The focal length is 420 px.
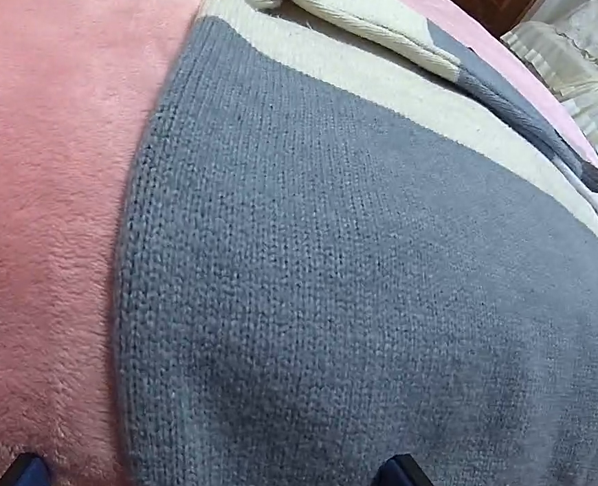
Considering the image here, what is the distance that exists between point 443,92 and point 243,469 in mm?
235

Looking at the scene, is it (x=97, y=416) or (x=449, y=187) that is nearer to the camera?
(x=97, y=416)

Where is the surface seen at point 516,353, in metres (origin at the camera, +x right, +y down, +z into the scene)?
(0.078, 0.033, 0.131)

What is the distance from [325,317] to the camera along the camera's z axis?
0.335 feet

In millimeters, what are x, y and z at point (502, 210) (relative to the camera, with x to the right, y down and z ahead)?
(90, -19, 172)

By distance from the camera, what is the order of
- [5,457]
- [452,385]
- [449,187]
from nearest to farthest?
[5,457], [452,385], [449,187]

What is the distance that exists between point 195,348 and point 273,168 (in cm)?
5.5

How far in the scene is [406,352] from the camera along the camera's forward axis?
110 mm

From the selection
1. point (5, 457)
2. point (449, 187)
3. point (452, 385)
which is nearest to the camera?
point (5, 457)

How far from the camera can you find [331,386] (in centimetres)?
9.8

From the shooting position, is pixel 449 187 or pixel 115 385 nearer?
pixel 115 385

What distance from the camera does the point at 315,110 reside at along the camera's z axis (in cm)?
14.4

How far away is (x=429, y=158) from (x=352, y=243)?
71mm

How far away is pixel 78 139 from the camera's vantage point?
9.8 cm

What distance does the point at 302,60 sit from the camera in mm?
167

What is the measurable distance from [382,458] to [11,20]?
188mm

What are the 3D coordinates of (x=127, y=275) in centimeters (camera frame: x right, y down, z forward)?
(-3.6, 0.6, 8.5)

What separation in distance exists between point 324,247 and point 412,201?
0.147 ft

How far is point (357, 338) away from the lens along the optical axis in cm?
10.5

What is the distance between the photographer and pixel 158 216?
0.303ft

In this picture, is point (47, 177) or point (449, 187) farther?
point (449, 187)

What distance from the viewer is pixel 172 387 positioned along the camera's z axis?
84mm

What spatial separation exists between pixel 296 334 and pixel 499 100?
0.931 ft
